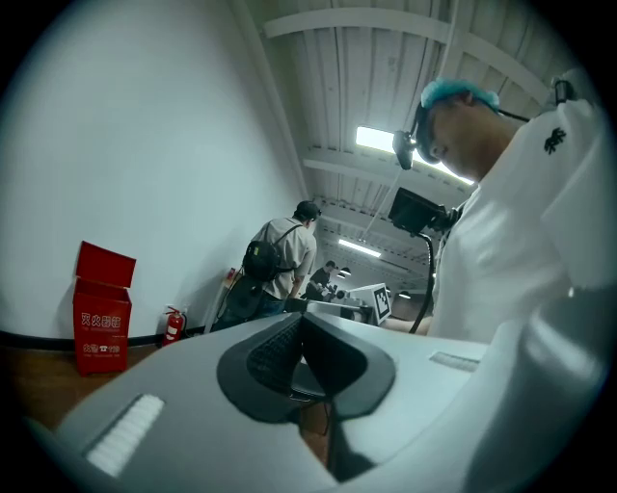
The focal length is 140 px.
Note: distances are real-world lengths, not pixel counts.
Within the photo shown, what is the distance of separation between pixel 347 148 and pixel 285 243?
4.675 feet

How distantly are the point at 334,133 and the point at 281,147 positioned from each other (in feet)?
1.996

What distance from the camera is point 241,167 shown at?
3.303ft

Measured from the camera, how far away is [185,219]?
726mm

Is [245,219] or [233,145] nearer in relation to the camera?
[233,145]

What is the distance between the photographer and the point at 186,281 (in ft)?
2.645

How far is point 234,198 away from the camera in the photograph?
1.053m

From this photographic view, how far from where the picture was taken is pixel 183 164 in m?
0.611

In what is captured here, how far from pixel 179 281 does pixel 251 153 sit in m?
1.108

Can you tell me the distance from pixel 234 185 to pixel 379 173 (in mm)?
1428

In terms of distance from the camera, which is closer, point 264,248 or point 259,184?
point 264,248

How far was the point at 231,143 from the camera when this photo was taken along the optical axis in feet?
2.778

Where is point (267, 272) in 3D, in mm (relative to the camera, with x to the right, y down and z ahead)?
(-221, 137, 741)

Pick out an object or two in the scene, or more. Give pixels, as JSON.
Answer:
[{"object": "box", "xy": [101, 324]}]

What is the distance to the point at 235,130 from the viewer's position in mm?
823

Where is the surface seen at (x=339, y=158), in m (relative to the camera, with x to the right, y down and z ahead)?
(0.352, -1.024, 1.525)

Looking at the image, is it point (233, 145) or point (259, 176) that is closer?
point (233, 145)

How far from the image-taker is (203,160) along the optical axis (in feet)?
2.344
